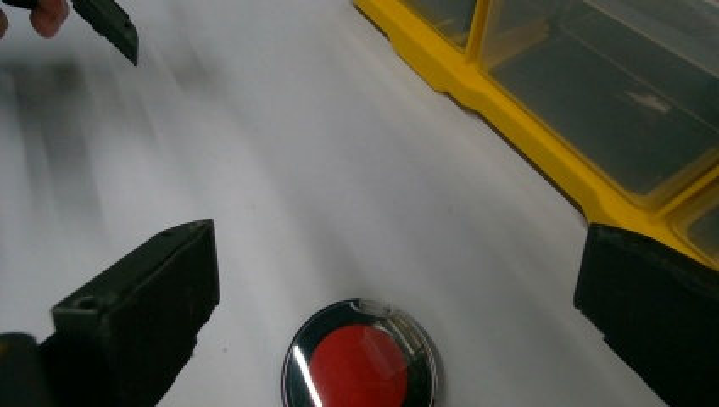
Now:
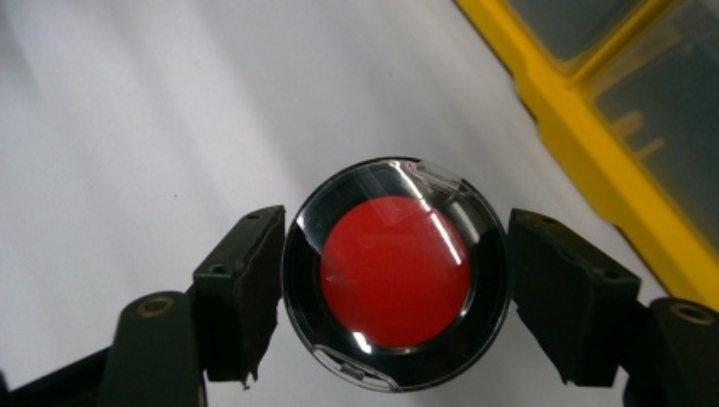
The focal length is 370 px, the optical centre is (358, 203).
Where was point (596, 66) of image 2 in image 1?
[686, 202]
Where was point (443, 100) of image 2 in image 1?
[510, 236]
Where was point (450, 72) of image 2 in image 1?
[512, 206]
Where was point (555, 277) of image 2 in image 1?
on the gripper
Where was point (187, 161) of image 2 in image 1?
[240, 309]
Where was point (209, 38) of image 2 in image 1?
[268, 181]
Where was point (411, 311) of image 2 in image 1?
out of view
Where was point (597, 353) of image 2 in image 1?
on the gripper
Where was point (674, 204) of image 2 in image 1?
out of view
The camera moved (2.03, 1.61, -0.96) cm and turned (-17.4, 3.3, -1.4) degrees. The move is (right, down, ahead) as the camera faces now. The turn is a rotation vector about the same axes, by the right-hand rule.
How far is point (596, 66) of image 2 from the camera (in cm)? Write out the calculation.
Same point in image 1: (686, 202)
Lens distortion: small
Corrected for the turn = (686, 202) rotated by (17.4, -3.3, 1.4) degrees = (664, 97)
Shift in x = 664 - 596 = 68 px
Pixels from centre = 664 - 358 = 306 px
Depth = (focal length * move right - pixels from centre * move ahead) / shift = (370 * 2.03 - 306 * (-0.96)) / 68 = (751.1 - (-293.76)) / 68 = 1044.86 / 68 = 15.4 cm
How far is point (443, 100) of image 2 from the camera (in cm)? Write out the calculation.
Same point in image 1: (510, 236)
Lens distortion: small
Corrected for the turn = (510, 236) rotated by (17.4, -3.3, 1.4) degrees = (488, 126)
Shift in x = 488 - 443 = 45 px
Pixels from centre = 488 - 358 = 130 px
Depth = (focal length * move right - pixels from centre * move ahead) / shift = (370 * 2.03 - 130 * (-0.96)) / 45 = (751.1 - (-124.8)) / 45 = 875.9 / 45 = 19.5 cm
